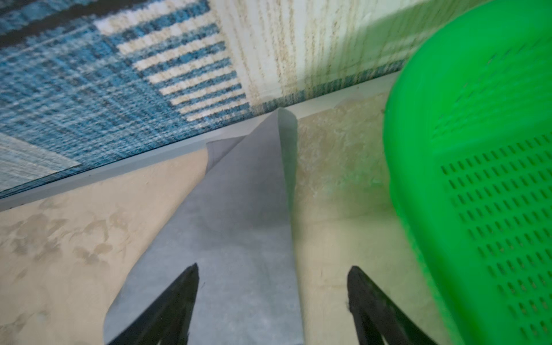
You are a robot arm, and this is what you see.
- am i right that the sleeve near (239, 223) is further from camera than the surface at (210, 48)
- yes
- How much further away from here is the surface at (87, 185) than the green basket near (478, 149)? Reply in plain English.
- Behind the green basket near (478, 149), at a greater camera distance, sits the surface at (87, 185), by 54 mm.
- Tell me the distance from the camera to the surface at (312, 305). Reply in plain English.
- Relative to the camera, the surface at (312, 305) sits at a depth of 150 mm.
